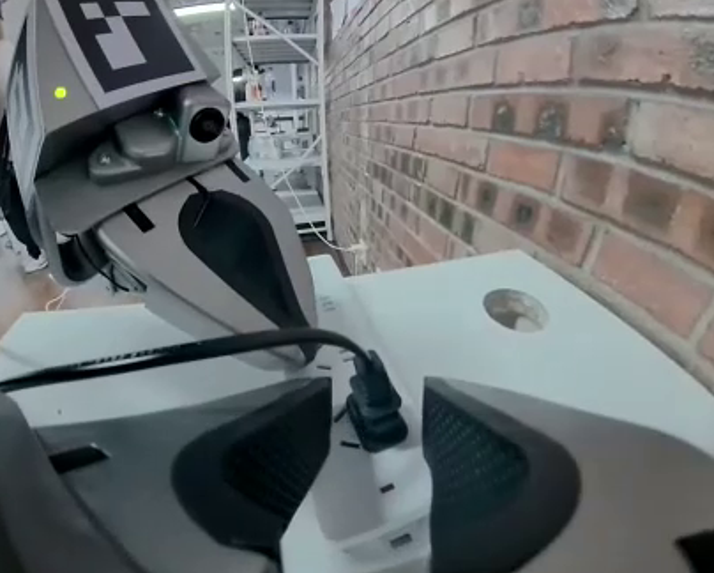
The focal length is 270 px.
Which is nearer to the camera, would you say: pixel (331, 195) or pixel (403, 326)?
pixel (403, 326)
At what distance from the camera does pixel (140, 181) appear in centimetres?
8.7 centimeters
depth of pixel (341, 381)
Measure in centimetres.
13.4 centimeters
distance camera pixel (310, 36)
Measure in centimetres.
120.9 centimeters
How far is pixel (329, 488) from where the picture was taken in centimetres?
9.2 centimeters
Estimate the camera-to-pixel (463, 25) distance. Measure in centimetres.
26.8 centimeters
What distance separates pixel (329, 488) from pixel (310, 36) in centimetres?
198.0 centimeters
